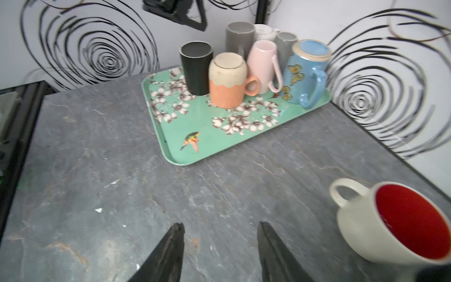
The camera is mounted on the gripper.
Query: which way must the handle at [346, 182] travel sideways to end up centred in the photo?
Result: Left.
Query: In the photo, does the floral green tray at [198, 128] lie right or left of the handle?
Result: Left.
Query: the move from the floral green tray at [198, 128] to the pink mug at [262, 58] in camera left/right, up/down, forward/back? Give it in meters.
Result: Right by 0.148 m, up by 0.153 m, forward by 0.003 m.
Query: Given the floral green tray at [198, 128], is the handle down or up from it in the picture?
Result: Down.
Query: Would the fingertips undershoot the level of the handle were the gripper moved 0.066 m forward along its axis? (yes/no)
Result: Yes.
